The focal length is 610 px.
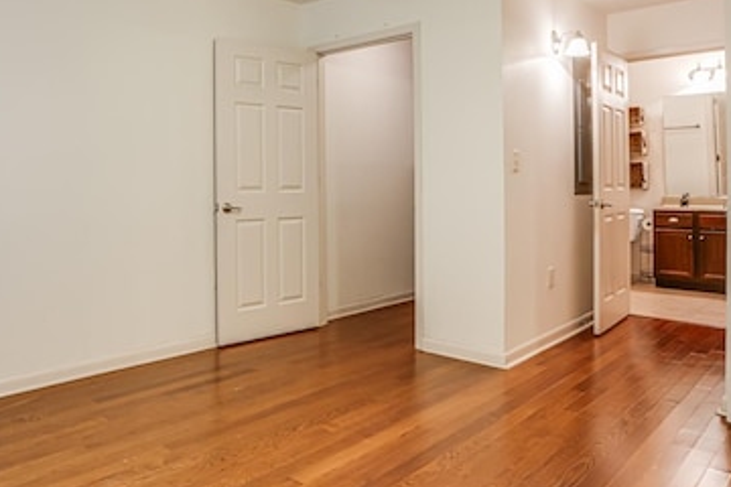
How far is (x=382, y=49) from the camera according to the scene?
18.2 feet

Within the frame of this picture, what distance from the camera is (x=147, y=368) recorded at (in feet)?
11.8

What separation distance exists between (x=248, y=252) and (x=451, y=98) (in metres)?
1.70

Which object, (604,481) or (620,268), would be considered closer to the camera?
(604,481)

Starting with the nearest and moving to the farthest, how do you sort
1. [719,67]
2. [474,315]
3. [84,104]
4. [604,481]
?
[604,481] < [84,104] < [474,315] < [719,67]

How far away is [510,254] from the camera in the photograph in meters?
3.84

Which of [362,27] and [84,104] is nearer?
[84,104]

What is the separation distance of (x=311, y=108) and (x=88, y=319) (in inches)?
87.6

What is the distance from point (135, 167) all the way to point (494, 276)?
2.27 m

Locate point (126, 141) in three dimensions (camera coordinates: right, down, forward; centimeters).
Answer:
(-145, -62, 354)

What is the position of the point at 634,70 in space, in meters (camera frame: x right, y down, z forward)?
(2.99, -1.99, 7.24)

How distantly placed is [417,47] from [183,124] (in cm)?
161

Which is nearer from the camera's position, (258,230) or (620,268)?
(258,230)

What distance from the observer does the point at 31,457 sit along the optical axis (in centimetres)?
243

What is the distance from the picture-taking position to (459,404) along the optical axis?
3.18m

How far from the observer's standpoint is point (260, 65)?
4.22m

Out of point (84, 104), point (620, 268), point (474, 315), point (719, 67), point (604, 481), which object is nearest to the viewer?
point (604, 481)

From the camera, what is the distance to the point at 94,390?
320 centimetres

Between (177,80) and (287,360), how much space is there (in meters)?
1.92

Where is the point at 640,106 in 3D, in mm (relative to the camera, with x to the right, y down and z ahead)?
(3006, -1552, 7167)

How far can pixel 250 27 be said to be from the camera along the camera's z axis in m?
4.25

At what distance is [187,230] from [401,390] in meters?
1.69

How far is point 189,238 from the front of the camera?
3.95 m
